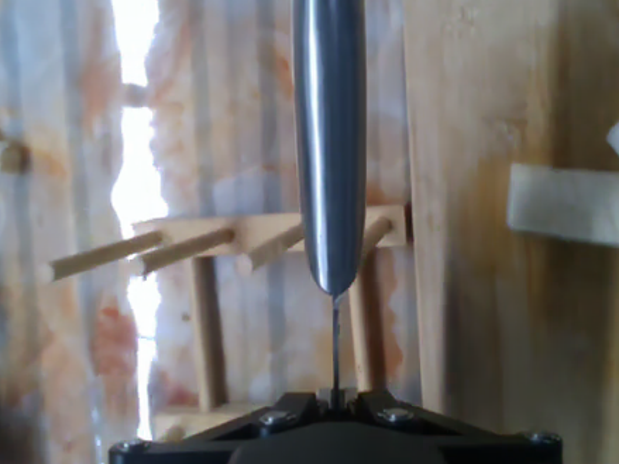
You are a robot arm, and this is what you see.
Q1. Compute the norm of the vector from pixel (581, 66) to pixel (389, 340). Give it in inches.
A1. approx. 6.8 inches

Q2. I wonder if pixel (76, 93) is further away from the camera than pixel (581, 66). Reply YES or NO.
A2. YES

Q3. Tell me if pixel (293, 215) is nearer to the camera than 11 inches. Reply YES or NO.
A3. NO

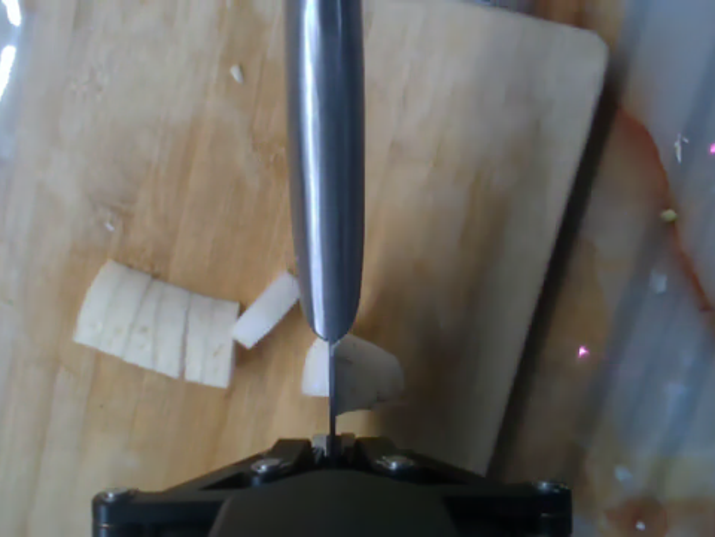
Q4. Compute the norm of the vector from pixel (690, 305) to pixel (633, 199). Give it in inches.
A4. approx. 2.1 inches

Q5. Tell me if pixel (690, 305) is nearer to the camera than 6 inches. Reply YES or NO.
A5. NO

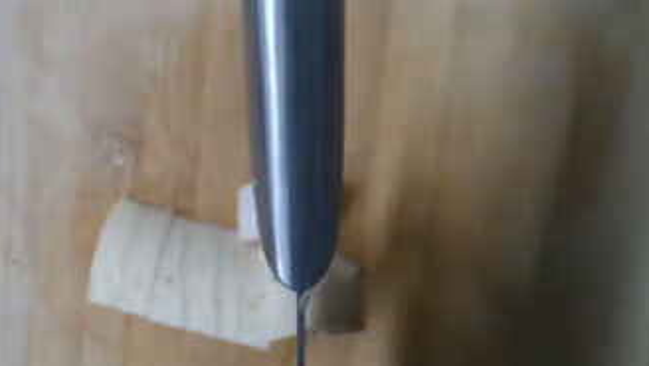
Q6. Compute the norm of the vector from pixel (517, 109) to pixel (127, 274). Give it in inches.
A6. approx. 5.4 inches

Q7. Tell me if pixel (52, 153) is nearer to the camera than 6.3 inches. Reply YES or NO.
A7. NO

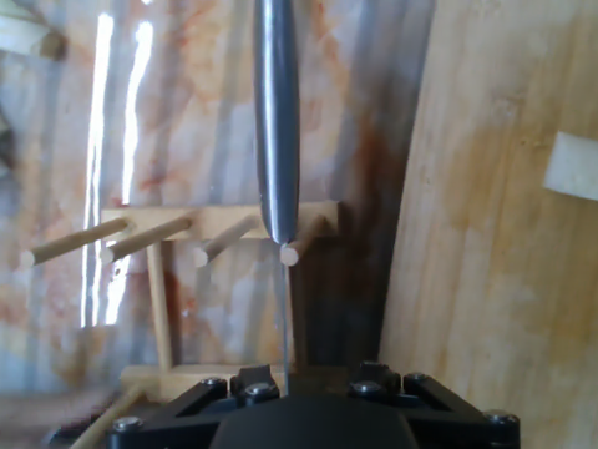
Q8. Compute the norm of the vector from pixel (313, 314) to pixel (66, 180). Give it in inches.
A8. approx. 7.5 inches

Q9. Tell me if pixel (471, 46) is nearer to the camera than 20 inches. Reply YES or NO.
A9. YES

